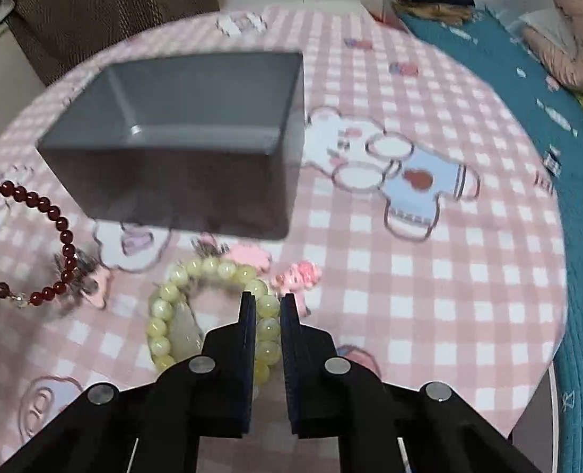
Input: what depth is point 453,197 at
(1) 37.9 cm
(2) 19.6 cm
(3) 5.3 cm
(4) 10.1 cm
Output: 2
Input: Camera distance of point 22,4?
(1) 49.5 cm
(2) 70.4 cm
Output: 1
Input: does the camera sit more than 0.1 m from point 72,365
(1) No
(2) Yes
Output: 2
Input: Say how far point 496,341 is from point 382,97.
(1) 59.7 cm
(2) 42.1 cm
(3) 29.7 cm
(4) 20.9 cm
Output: 4
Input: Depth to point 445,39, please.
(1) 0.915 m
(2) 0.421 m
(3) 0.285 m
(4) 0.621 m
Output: 1
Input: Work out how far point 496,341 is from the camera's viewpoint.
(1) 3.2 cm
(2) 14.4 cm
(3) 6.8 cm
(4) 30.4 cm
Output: 2
